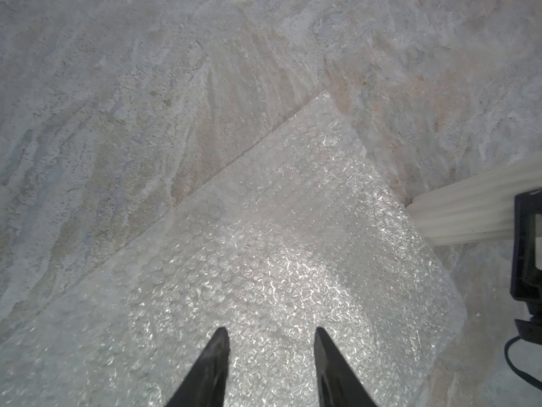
### how far to the wrap at (267,246) from the fingertips
12.5 cm.

